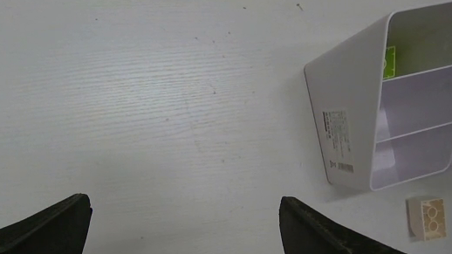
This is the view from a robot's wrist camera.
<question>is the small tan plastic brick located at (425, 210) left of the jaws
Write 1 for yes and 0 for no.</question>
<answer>0</answer>
